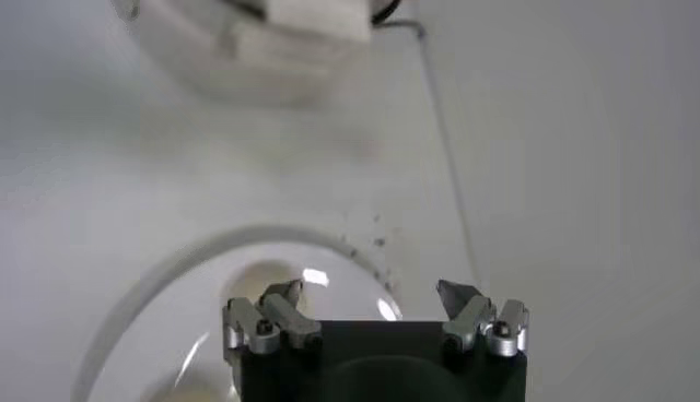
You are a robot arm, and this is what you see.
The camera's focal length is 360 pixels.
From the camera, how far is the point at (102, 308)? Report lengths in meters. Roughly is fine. 0.30 meters
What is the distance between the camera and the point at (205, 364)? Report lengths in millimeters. 322 millimeters
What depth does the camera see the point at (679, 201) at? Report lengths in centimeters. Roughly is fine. 32 centimeters
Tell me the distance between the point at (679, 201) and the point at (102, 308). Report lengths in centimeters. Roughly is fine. 52 centimeters
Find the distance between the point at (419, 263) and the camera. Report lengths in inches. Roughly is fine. 18 inches
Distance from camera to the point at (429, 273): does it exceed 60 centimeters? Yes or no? No
